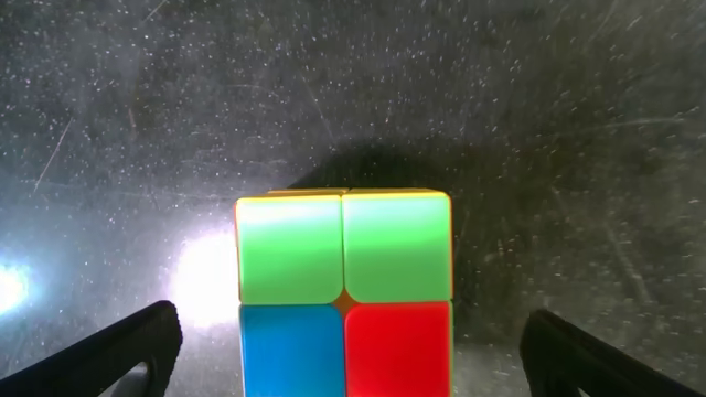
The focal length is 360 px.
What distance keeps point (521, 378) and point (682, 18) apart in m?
0.144

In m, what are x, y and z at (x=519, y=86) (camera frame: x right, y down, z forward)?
(0.060, -0.042, 0.131)

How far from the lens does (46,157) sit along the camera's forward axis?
13.7 centimetres

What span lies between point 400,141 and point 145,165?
97mm

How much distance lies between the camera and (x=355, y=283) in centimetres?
9.0

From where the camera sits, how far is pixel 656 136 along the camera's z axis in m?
0.131

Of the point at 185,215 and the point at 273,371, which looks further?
the point at 185,215

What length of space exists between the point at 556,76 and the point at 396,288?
0.100 meters

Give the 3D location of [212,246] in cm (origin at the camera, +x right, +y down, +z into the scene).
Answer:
(-5.4, 1.7, 13.9)

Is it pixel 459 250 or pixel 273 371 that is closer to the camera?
pixel 273 371

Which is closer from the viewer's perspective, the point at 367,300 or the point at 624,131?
the point at 367,300

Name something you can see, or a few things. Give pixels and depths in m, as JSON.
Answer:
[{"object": "small colour cube", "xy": [343, 291], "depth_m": 0.091}]

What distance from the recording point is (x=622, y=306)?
13.6 centimetres

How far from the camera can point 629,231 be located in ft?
0.439

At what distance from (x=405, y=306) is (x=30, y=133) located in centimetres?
15.3

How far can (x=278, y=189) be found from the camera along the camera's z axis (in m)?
0.136

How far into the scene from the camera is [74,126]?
13.6cm

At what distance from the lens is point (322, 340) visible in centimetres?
9.1
